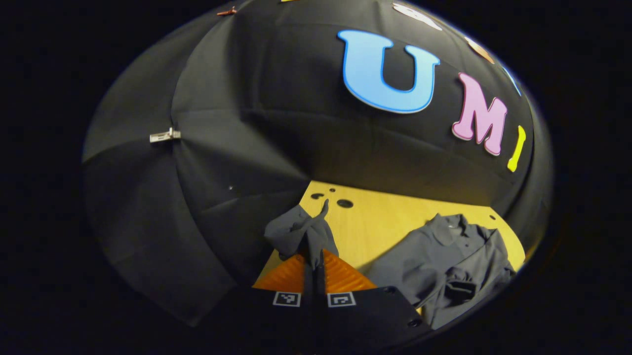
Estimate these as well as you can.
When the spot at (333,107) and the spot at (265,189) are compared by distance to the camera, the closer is the spot at (333,107).
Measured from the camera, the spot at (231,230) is 50.3 centimetres away.
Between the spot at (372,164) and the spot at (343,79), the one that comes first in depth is the spot at (343,79).
